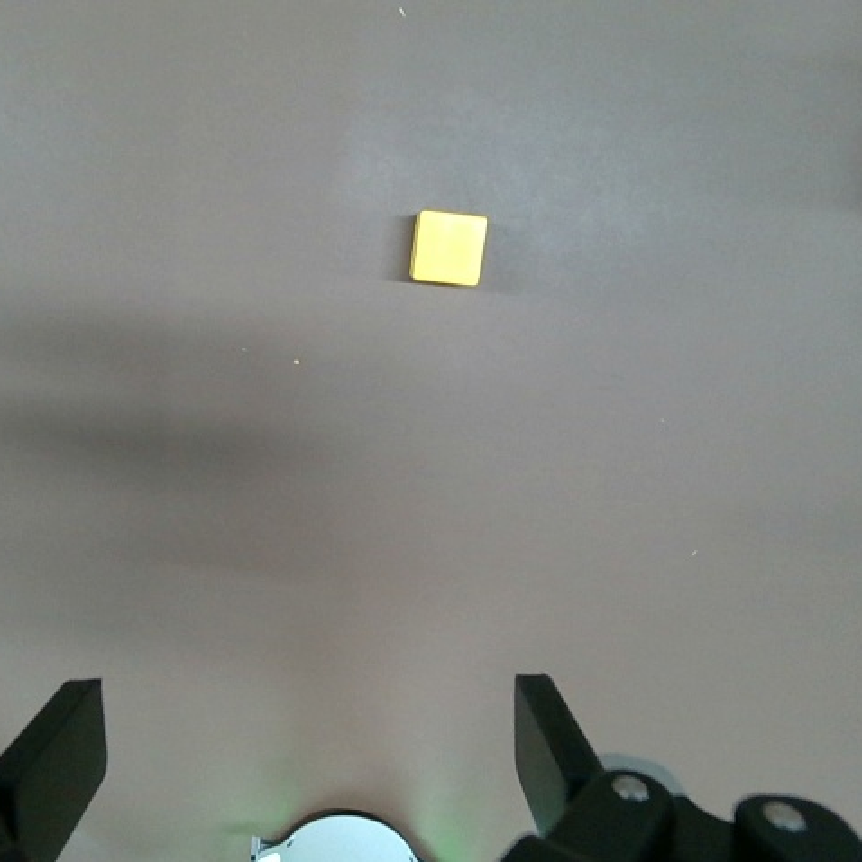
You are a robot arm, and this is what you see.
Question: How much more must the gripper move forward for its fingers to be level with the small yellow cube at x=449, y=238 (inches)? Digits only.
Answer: 14.4

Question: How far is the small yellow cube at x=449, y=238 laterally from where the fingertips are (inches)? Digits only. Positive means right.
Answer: +3.3

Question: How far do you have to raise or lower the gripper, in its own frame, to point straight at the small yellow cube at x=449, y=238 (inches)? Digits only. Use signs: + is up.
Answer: +6.4

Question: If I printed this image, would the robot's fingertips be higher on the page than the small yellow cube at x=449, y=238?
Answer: no

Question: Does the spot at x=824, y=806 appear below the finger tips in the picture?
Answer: yes

